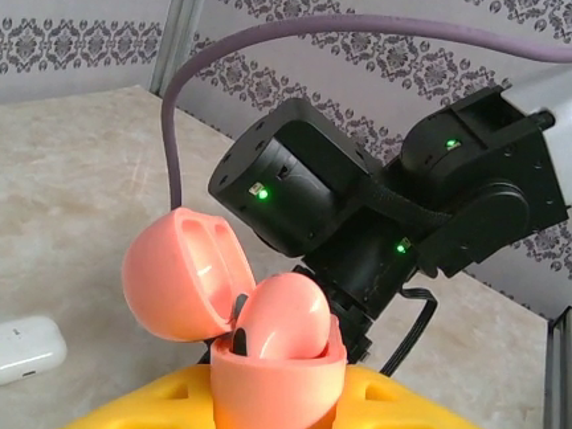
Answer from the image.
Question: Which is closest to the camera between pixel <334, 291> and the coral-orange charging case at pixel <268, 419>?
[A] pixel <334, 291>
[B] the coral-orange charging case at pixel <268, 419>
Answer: B

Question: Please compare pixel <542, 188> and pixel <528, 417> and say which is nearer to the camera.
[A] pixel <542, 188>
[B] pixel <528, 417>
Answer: A

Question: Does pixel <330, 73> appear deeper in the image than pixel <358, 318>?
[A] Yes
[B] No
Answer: A

